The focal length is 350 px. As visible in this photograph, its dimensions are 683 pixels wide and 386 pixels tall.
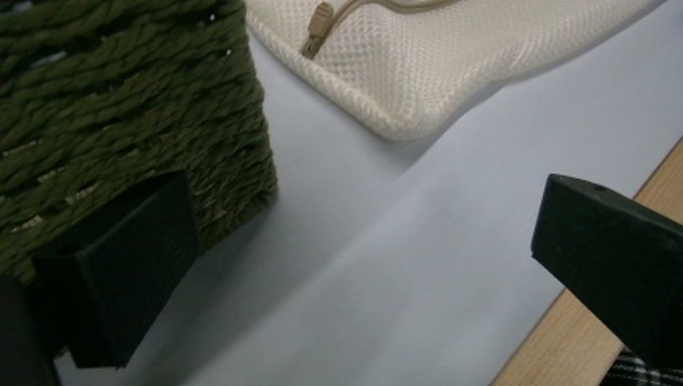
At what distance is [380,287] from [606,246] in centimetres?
7.4

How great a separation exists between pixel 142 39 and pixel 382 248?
10.3 cm

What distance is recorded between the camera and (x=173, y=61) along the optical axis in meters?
0.076

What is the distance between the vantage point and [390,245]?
0.138m

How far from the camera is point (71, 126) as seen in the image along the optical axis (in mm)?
70

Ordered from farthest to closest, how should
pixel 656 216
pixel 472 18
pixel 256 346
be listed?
pixel 472 18 → pixel 256 346 → pixel 656 216

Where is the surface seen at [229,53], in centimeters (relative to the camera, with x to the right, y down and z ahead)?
(-2.6, -3.3, 8.3)

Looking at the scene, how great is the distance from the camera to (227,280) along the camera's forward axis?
127 mm

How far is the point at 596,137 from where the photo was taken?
171mm

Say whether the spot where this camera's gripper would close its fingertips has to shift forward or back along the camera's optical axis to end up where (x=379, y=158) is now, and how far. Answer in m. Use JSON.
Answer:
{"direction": "forward", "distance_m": 0.045}

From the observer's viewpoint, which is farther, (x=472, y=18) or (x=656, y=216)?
(x=472, y=18)

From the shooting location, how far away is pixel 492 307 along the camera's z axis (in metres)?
0.128

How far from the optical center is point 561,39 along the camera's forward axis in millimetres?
195

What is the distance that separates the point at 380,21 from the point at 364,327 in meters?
0.144

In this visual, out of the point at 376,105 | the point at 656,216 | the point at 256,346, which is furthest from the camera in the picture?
the point at 376,105

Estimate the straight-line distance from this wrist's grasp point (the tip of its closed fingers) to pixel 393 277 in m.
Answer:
0.033

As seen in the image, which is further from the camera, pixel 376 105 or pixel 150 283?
pixel 376 105

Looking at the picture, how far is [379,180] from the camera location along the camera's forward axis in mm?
152

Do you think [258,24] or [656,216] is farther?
[258,24]

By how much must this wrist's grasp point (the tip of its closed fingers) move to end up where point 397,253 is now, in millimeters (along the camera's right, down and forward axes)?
(12, 17, 24)

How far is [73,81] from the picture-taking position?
6.4cm

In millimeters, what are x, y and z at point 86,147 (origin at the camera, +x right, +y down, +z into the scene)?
(-55, -10, 75)

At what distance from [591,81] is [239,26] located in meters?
0.197

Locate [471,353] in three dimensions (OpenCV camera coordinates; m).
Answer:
(0.045, 0.056, 0.120)

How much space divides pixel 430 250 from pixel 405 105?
0.066 m

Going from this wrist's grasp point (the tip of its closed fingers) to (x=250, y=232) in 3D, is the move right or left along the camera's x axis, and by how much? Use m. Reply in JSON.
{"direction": "left", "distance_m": 0.046}

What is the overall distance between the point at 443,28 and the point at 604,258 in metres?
0.163
